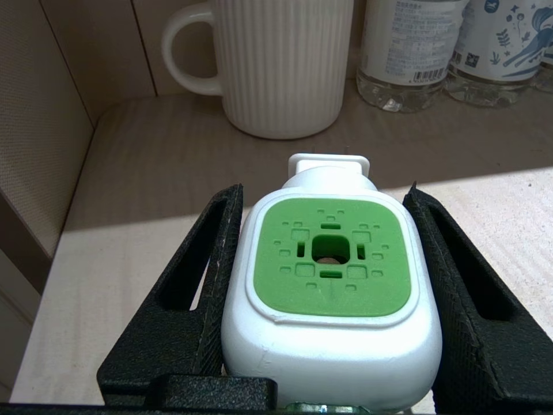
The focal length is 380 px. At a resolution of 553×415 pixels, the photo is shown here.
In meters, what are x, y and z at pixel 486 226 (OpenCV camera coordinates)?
(0.116, 0.010, 0.204)

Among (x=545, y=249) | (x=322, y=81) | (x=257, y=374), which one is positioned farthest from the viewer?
(x=322, y=81)

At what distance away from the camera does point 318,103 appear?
25.6 centimetres

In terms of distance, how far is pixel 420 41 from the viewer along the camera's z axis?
0.251 metres

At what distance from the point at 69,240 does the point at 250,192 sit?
0.337 ft

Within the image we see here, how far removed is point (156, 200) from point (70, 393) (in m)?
0.112

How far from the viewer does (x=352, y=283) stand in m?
0.084

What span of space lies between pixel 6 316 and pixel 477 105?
67.2cm

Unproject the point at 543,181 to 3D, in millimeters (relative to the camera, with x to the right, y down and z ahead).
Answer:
(167, -16, 229)

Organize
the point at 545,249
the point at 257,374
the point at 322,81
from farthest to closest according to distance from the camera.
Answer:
the point at 322,81 > the point at 545,249 > the point at 257,374

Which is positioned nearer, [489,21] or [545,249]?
[545,249]

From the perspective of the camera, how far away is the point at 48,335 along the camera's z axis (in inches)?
6.59

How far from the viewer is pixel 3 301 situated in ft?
1.796

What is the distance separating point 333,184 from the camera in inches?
4.44

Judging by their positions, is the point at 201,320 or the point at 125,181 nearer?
the point at 201,320

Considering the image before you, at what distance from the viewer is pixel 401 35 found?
0.825ft

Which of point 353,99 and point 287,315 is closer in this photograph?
point 287,315

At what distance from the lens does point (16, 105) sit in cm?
19.0

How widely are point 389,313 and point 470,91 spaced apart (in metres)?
0.271

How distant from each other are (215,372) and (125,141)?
0.235 m

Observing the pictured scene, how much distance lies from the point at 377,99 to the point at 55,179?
0.738 ft

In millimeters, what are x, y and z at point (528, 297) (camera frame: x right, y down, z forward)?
(117, 42, 170)

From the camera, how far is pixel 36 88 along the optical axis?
21.1 centimetres
